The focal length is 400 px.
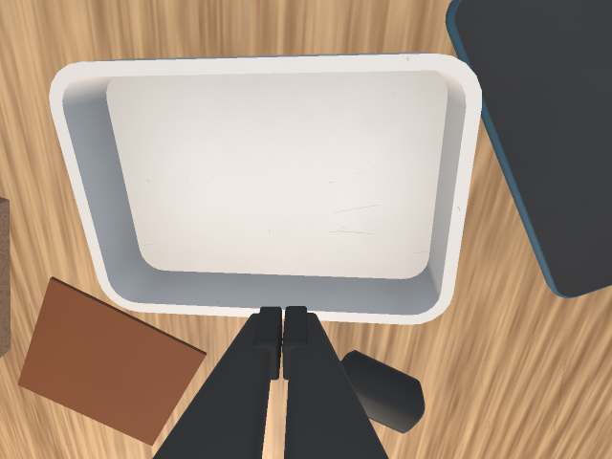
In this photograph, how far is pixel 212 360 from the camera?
9.45 inches

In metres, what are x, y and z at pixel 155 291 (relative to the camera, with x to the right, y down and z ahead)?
(-0.073, 0.030, 0.195)

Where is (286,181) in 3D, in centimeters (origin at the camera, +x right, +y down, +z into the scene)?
(-0.9, -2.2, 18.5)

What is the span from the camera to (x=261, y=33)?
163mm

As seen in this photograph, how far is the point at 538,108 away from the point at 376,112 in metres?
0.06

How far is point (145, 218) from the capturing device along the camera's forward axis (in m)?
0.20

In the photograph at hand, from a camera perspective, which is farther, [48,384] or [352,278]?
[48,384]

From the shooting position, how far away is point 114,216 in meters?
0.19

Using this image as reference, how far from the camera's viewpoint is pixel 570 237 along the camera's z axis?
17.6 cm

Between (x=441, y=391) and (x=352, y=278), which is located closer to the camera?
(x=352, y=278)

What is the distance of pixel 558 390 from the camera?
0.22 meters

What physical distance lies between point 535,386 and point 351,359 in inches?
4.11

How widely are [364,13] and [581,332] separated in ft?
0.61

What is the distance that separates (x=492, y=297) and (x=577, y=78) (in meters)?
0.10

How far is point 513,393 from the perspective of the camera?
0.742 feet

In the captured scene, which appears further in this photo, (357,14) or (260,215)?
(260,215)

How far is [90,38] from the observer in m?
0.17
